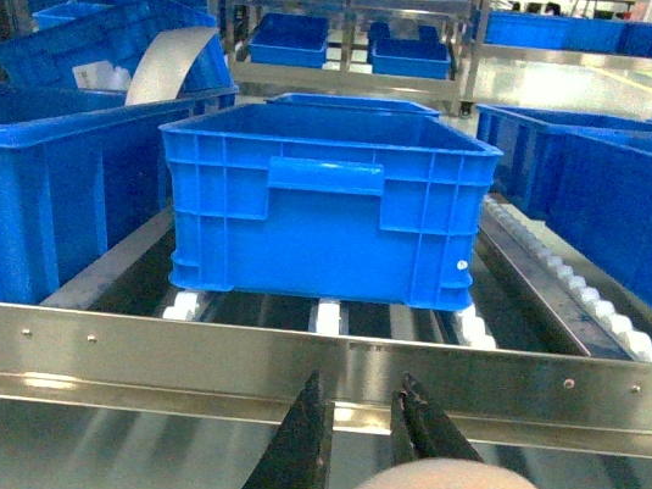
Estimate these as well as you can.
Input: Can you tell how far the spot at (235, 378) is from the camera? Round it. Reply in plain English.
Output: 16 in, roughly.
Input: Okay, the spot at (480, 124) versus the spot at (317, 215): which one's closer to the camera? Reply in plain English.
Output: The spot at (317, 215) is closer to the camera.
Input: What's the depth of the spot at (268, 205) in this frame? Round it. Reply in plain English.
Output: Its depth is about 18 in.
Input: More than 1.5 in between the camera and the spot at (458, 467)? Yes or no?
Output: Yes
Input: Estimate the distance from the camera to the spot at (34, 224). Round it. Reply in plain English.
Output: Roughly 16 in from the viewpoint.
Input: Measure the spot at (235, 378) to the spot at (401, 222), straight line. Round it. Reply in plain English.
Output: 8 in
Input: Camera distance of the spot at (401, 222)? Round it. Reply in plain English.
Output: Maybe 18 in.
